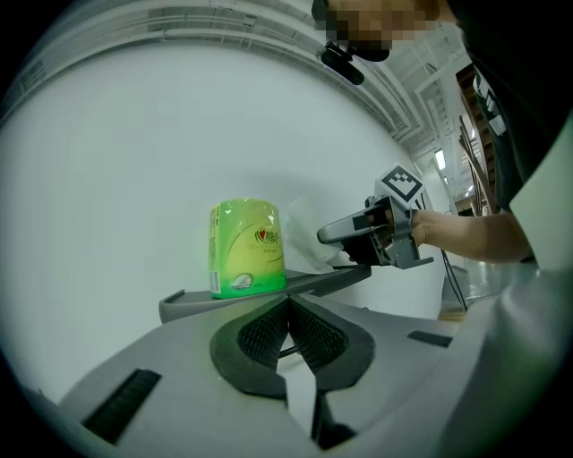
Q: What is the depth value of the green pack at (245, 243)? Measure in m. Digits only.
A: 0.129
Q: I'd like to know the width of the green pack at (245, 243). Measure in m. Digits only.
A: 0.081
